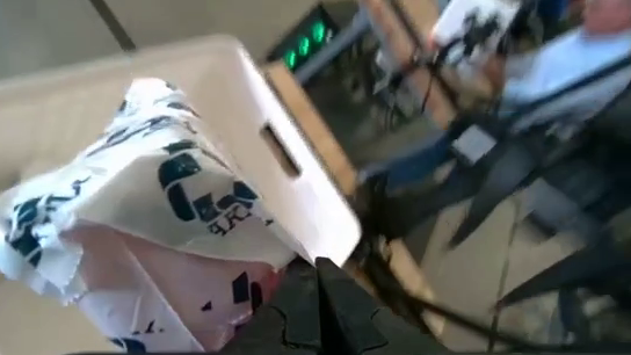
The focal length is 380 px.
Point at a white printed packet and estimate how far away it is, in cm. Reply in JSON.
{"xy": [135, 233], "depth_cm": 9.1}
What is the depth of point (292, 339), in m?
0.062
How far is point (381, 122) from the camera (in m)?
2.679
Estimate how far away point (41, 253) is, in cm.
9.1
